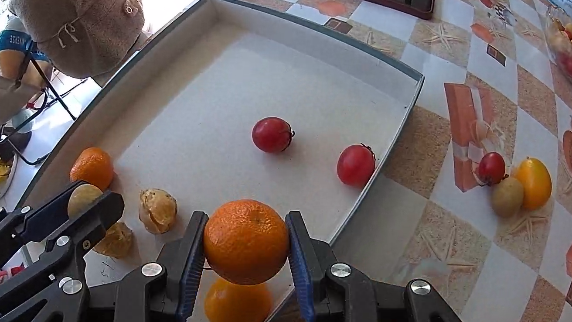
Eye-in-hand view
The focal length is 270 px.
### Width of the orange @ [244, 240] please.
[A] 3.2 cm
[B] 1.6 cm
A

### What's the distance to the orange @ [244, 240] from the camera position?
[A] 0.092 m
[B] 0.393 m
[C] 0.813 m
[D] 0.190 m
A

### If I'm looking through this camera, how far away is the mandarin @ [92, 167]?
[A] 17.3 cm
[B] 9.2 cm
A

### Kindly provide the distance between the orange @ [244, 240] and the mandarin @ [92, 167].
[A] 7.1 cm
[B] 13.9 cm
B

